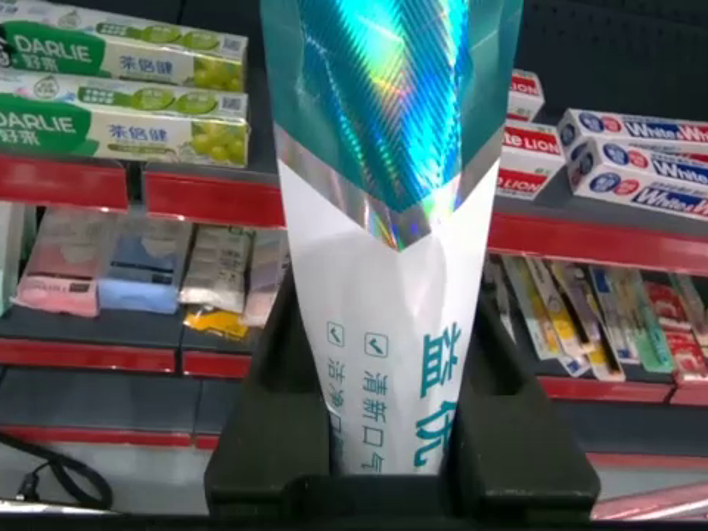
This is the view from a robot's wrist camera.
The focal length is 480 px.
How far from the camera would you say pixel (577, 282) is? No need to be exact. 37 in
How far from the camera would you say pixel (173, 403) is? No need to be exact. 41 in
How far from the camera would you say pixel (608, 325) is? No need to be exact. 35 in
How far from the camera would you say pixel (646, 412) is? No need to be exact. 49 in
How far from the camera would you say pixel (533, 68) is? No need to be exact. 24 in
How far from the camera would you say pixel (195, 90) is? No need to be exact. 15 in
